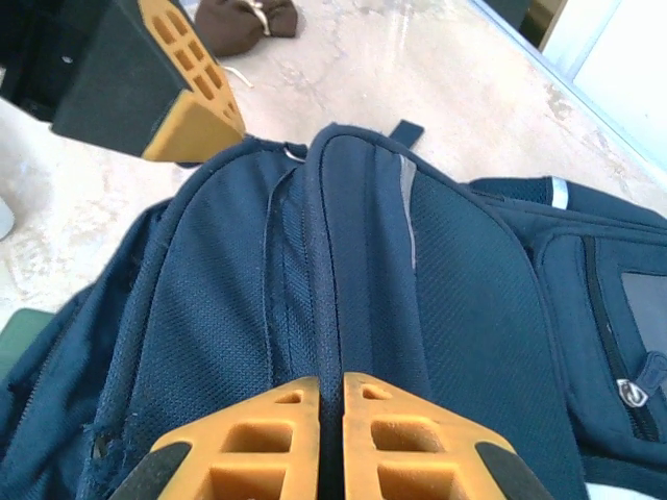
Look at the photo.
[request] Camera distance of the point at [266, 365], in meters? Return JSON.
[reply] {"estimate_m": 0.113}
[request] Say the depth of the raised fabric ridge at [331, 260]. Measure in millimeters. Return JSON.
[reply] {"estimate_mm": 107}
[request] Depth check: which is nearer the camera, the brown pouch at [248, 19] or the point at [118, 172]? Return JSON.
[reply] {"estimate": "point at [118, 172]"}
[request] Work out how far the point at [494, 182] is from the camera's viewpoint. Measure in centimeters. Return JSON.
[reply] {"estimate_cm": 31.3}
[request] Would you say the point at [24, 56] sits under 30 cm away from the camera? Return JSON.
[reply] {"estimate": true}
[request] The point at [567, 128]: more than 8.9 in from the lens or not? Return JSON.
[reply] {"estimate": true}
